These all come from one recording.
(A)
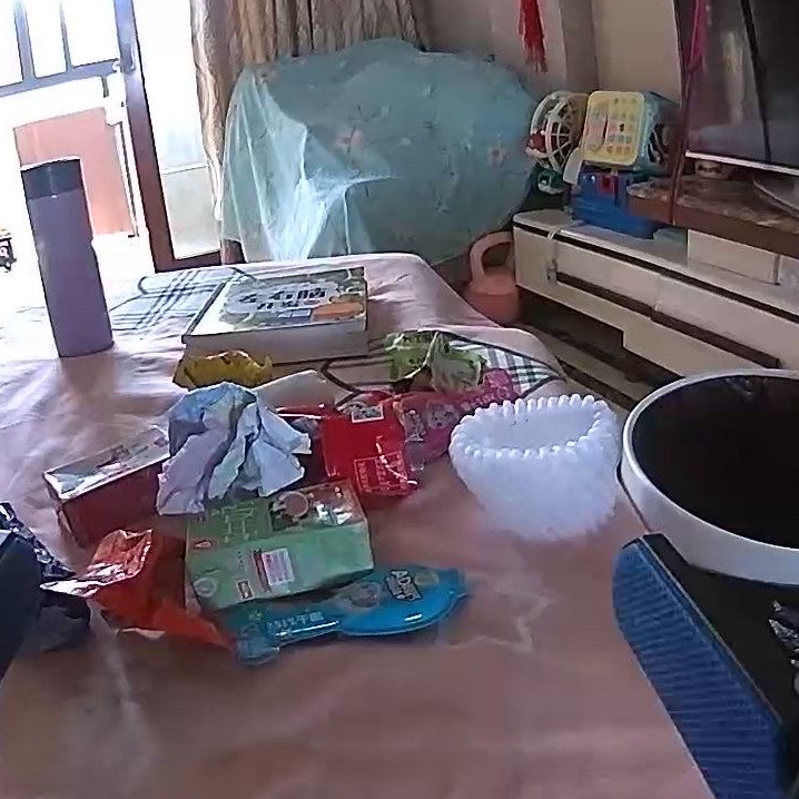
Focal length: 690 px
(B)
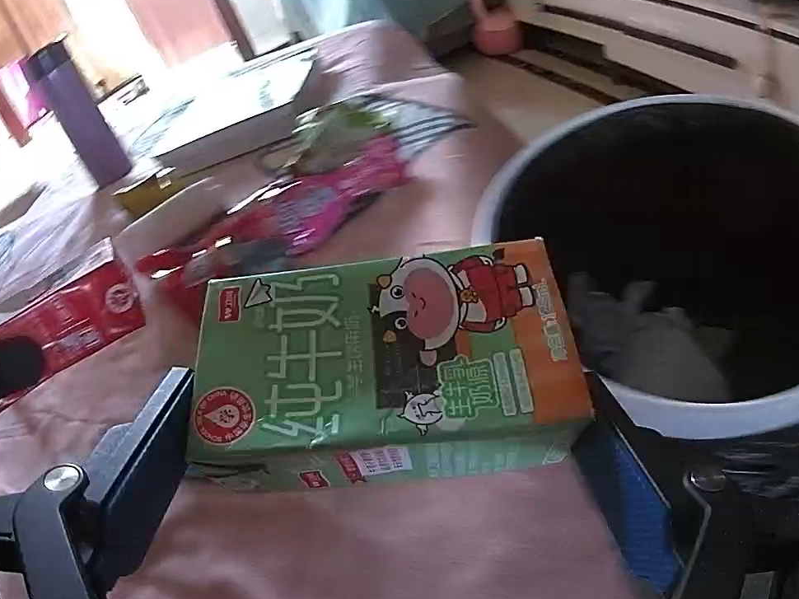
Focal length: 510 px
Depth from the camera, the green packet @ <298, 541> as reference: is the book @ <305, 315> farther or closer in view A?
farther
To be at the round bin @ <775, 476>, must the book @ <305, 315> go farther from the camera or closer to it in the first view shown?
closer
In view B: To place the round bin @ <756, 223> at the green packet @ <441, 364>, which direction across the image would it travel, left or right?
left
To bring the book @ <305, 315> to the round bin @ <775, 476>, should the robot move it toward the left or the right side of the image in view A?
right
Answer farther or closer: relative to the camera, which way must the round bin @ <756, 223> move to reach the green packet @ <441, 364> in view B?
closer
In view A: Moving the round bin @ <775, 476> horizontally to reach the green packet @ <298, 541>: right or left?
left
